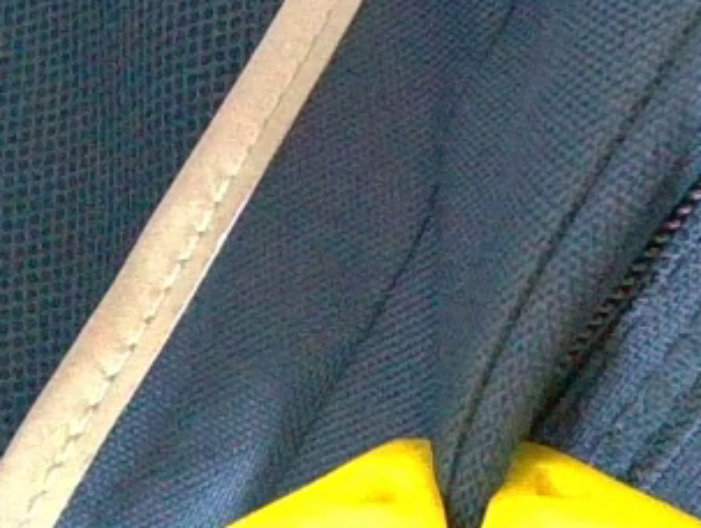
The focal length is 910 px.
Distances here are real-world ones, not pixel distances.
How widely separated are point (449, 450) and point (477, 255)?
18 mm

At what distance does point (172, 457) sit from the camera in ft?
0.397

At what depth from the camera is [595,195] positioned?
7.7cm

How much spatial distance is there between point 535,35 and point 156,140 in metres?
0.056

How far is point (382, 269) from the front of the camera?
0.112 meters

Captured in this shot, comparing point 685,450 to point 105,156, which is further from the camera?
point 105,156

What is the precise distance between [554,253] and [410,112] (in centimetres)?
3.9

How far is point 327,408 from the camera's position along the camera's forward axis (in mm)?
116

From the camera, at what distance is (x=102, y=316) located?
0.389 ft

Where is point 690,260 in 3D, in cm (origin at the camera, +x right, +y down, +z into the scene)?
(3.2, 0.0, 8.3)

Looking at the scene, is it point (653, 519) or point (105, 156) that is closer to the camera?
point (653, 519)

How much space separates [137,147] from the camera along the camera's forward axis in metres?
0.122

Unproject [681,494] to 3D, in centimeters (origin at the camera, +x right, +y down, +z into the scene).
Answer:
(3.3, 2.3, 9.2)

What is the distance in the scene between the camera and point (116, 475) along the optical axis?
12.0cm

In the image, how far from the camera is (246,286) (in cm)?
12.0

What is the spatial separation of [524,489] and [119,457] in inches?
2.27

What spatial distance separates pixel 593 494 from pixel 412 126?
5.0 cm

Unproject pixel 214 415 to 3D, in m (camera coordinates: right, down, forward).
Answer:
(-0.017, 0.019, 0.120)

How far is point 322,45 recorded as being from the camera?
11.7 cm

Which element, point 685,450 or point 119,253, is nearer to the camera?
point 685,450

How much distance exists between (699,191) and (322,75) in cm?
5.4
